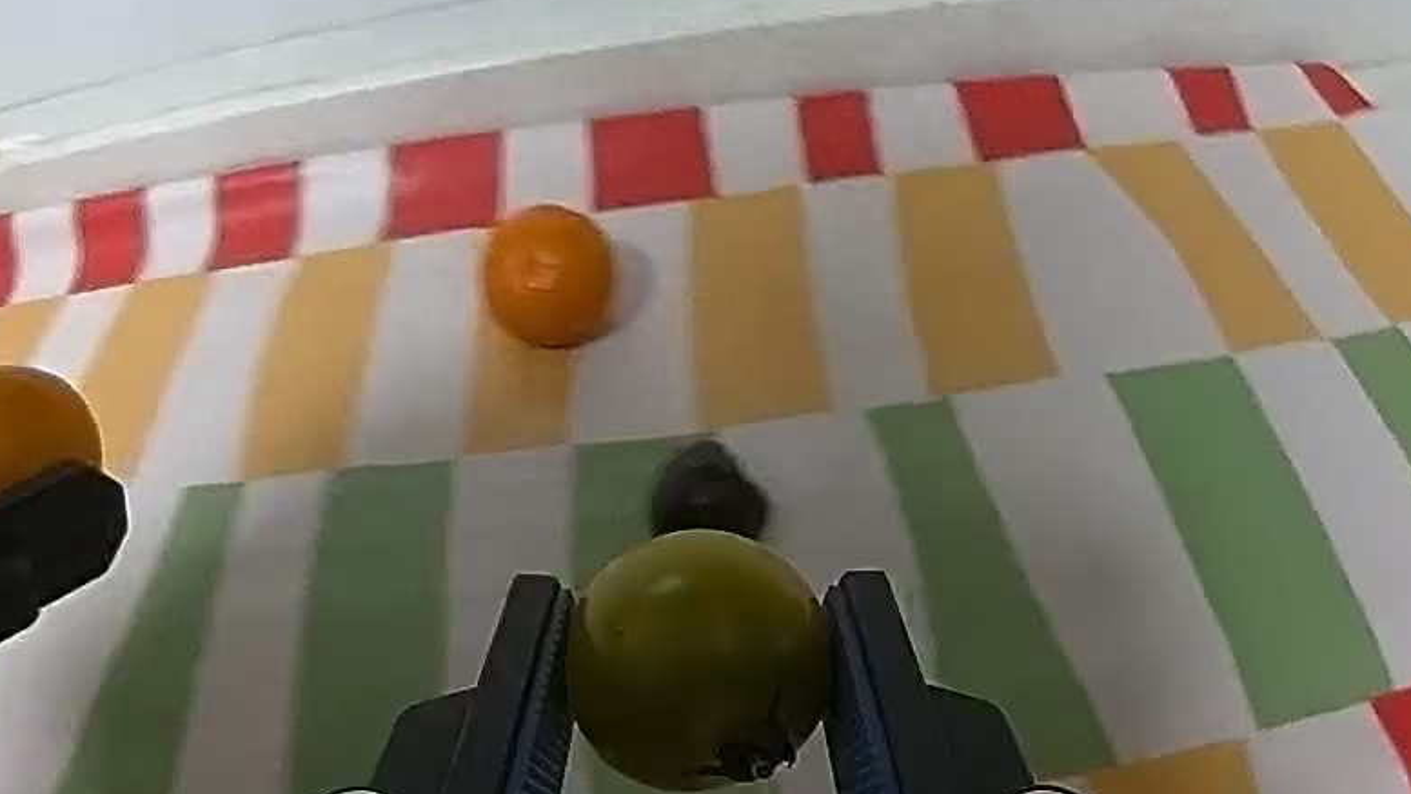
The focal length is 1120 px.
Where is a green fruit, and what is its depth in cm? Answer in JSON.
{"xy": [700, 653], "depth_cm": 10.2}
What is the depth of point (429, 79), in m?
0.390
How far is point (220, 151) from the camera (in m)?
0.396
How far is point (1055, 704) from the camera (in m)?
0.221
